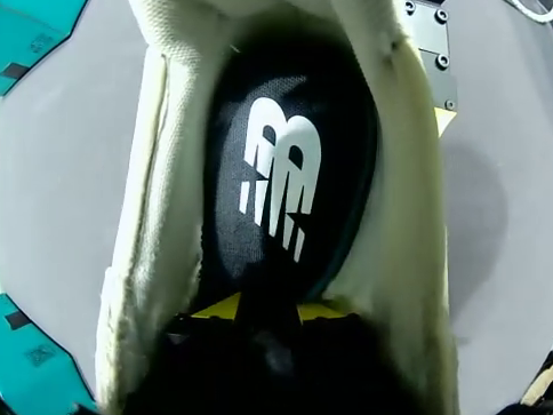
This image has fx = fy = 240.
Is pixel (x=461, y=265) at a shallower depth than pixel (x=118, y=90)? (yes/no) Yes
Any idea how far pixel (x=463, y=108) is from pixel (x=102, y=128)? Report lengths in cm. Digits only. 26
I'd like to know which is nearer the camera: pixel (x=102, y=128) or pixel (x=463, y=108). pixel (x=463, y=108)
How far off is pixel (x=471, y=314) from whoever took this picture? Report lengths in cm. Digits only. 12
